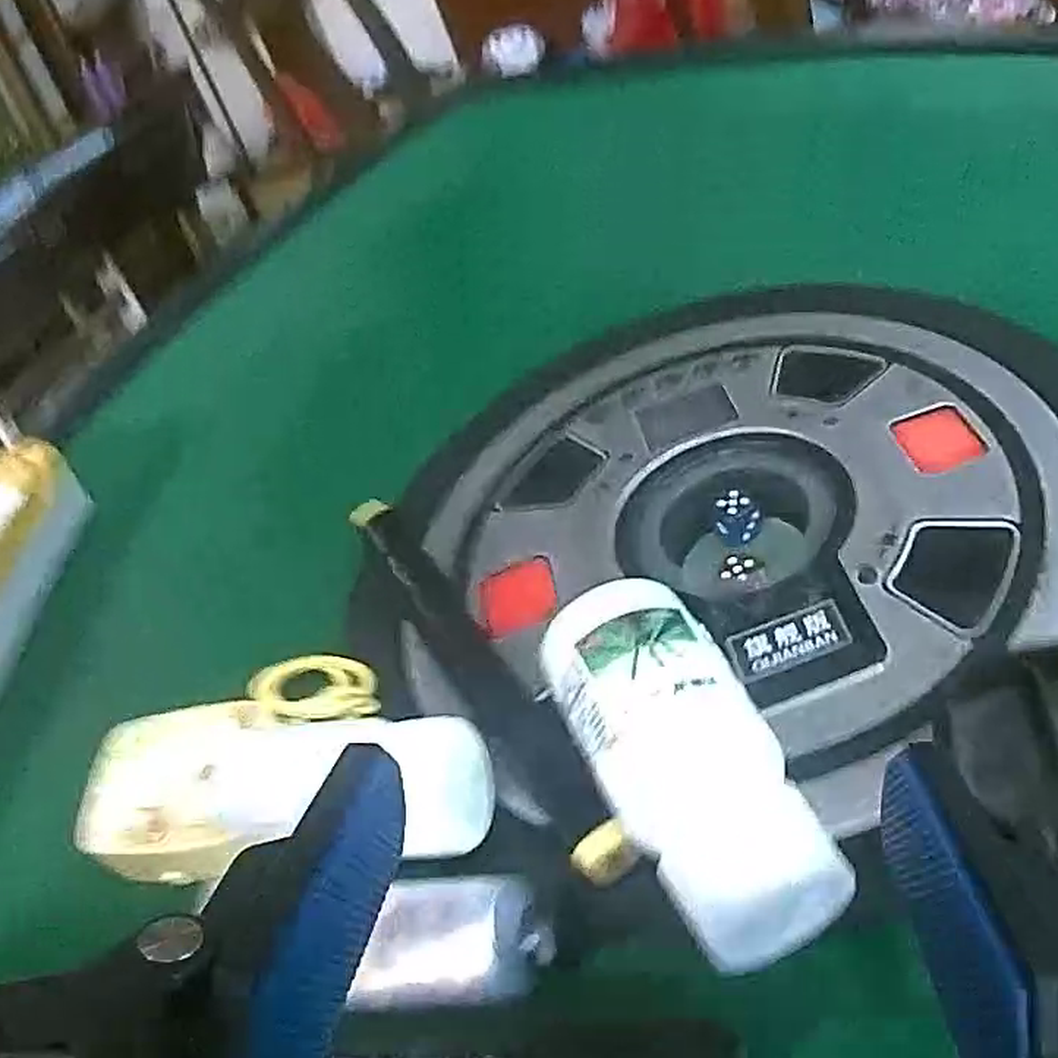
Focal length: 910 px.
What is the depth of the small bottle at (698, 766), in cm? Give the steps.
Physical span ≈ 3.0 cm
Endpoints: (615, 814), (769, 726)
Apparent span = √((769 − 615)² + (814 − 726)²) = 177 px
Distance = focal length × physical span ÷ apparent span = 910 × 3.0 ÷ 177 = 15.4 cm
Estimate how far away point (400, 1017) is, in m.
0.15
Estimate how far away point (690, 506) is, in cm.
22.6
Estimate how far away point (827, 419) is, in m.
0.23
